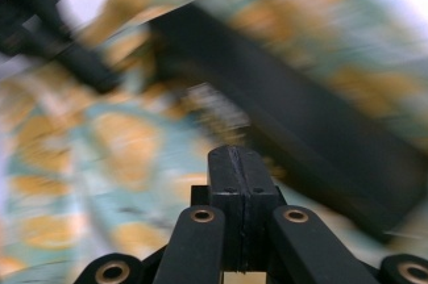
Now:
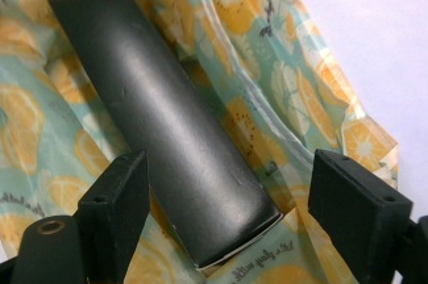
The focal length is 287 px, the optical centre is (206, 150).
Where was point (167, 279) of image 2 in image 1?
hidden
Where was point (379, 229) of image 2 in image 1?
on the gripper
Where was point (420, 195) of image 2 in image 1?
out of view
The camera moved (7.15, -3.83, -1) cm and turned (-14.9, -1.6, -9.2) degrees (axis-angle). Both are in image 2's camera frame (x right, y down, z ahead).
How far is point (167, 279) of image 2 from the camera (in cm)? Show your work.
Same point in image 1: hidden, so can't triangulate
Estimated depth ≈ 14.0 cm
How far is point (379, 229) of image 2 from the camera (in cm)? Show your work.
Same point in image 1: it moves with the camera, so can't triangulate
Estimated depth ≈ 6.9 cm
